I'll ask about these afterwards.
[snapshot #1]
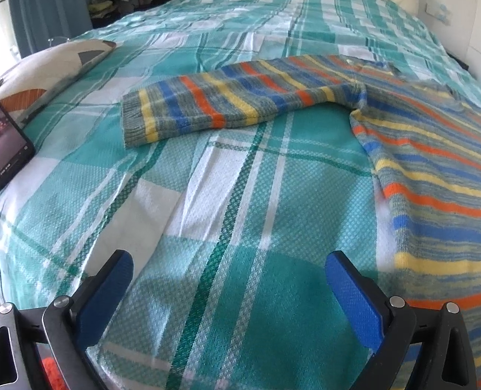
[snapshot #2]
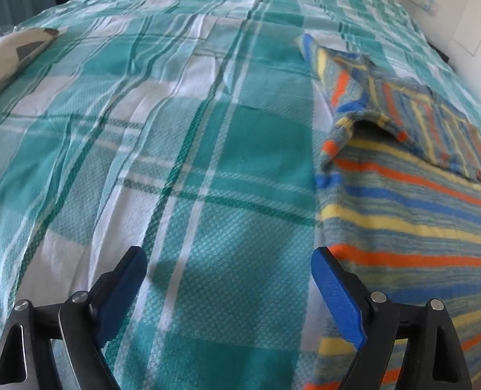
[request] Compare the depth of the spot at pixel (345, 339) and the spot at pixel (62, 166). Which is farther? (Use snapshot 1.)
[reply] the spot at pixel (62, 166)
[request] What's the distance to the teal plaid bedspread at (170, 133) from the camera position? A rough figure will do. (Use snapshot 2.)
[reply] about 6 in
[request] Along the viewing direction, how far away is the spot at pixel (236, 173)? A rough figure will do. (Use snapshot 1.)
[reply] about 6 in
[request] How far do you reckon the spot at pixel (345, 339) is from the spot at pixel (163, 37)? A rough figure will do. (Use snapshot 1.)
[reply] about 19 in
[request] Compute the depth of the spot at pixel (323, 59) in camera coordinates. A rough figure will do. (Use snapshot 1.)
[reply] about 11 in
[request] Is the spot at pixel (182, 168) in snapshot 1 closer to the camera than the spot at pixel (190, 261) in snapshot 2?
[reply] no
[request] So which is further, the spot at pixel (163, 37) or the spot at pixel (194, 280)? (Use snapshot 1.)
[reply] the spot at pixel (163, 37)
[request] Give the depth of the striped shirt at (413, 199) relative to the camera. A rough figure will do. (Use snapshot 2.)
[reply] about 6 in
